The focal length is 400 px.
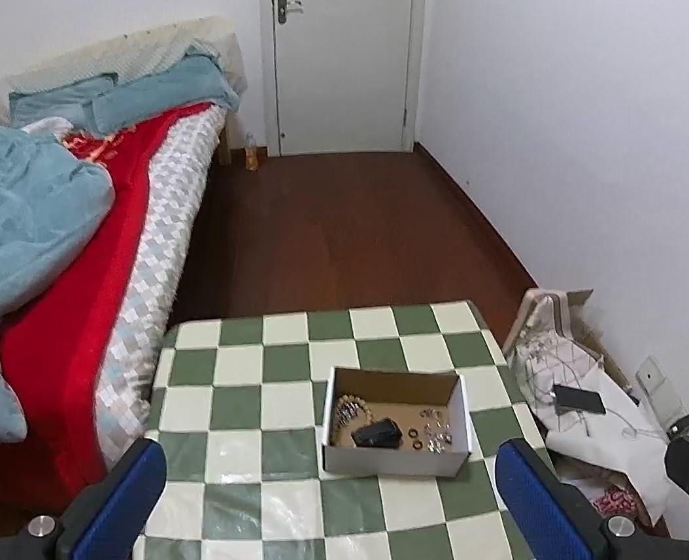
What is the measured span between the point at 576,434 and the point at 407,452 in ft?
1.93

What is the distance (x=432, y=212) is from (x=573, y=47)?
1106 mm

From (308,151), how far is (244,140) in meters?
0.41

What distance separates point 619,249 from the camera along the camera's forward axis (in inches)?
37.30

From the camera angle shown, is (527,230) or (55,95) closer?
(527,230)

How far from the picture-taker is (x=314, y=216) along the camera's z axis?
6.089 ft

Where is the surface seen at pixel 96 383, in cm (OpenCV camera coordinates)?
(-38.4, 15.2, 52.1)

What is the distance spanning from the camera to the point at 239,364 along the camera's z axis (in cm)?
61.2

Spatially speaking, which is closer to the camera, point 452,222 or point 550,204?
point 550,204

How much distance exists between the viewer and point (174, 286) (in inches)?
32.35

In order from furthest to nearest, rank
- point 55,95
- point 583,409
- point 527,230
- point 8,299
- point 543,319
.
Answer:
1. point 55,95
2. point 527,230
3. point 543,319
4. point 583,409
5. point 8,299

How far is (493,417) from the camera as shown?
547 mm

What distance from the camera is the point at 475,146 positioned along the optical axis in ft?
5.80

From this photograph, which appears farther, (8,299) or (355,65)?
(355,65)

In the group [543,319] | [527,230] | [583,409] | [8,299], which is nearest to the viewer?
[8,299]

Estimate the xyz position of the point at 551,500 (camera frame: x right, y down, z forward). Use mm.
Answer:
(50, 51, 76)

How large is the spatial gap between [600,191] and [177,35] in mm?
2119

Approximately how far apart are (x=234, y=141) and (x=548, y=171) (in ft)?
5.94

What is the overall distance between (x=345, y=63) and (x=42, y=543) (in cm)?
246.6

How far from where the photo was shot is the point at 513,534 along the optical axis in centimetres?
40.4

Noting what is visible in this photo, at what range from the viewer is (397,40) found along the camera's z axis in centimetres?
206.4

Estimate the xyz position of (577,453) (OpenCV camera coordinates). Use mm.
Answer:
(526, 370, 723)

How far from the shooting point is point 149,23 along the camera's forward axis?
171.8cm
